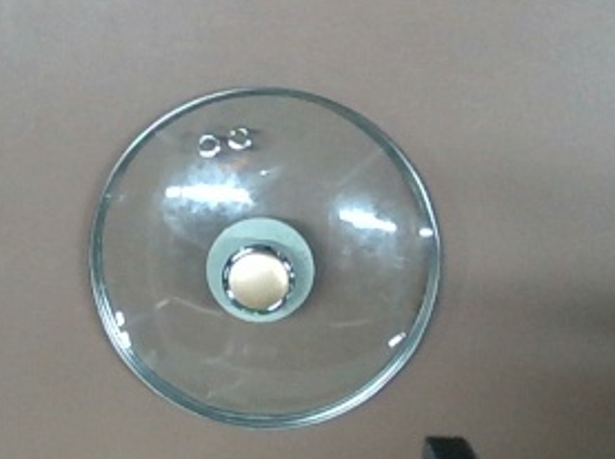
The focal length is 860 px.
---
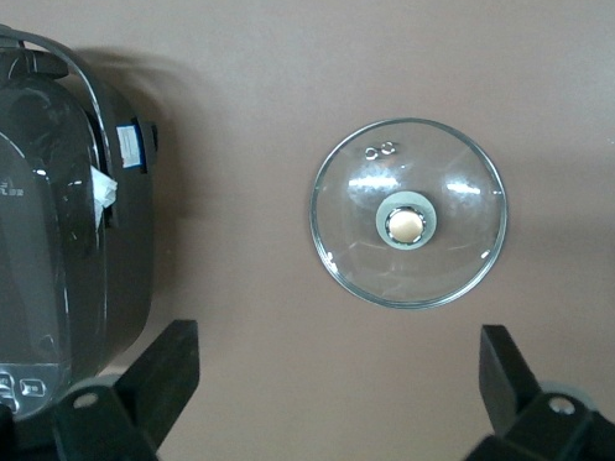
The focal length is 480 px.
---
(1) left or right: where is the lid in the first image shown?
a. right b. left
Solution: b
